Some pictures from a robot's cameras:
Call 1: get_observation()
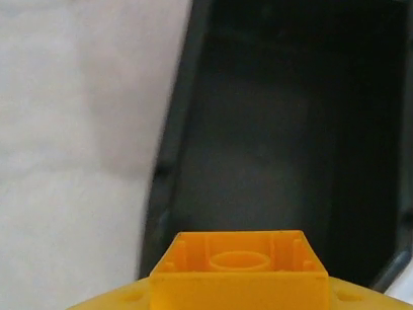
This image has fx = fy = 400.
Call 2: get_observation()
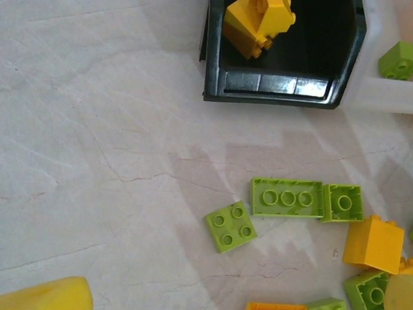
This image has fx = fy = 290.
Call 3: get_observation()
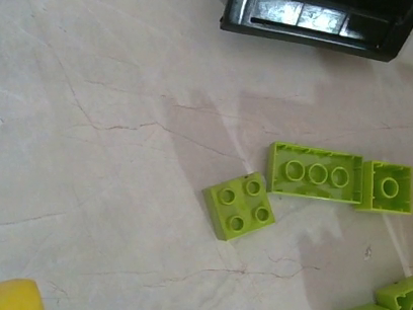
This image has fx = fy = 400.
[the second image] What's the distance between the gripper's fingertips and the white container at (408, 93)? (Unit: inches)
Approx. 10.2 inches.
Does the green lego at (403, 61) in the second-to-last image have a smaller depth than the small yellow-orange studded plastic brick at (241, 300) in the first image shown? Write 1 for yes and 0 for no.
0
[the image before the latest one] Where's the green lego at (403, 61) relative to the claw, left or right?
Right.
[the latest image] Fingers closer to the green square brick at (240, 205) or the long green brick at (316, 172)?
The green square brick.
